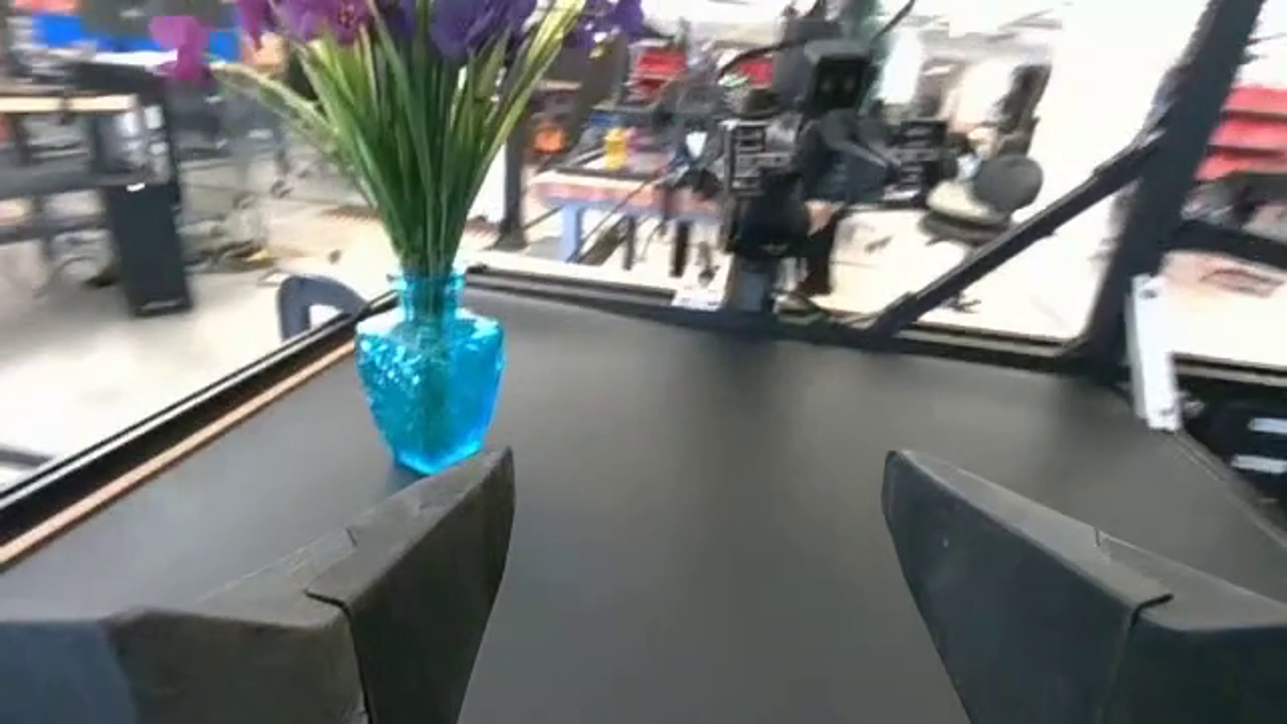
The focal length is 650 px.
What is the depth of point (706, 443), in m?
0.482
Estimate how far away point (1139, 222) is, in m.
0.611
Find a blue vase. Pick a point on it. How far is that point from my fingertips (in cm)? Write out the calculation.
Where the fingertips would meet: at (708, 481), depth: about 11.0 cm
Blue vase: at (431, 348), depth: about 38.3 cm
Forward = object depth - fingertip depth = 38.3 - 11.0 = 27.3 cm
Right of the fingertips: about -13.8 cm
Down from the fingertips: about -3.0 cm
Straight-line distance = sqrt(forward^2 + right^2 + down^2) = sqrt(27.3^2 + (-13.8)^2 + (-3.0)^2) = 30.7 cm
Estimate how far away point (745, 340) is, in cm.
68.4
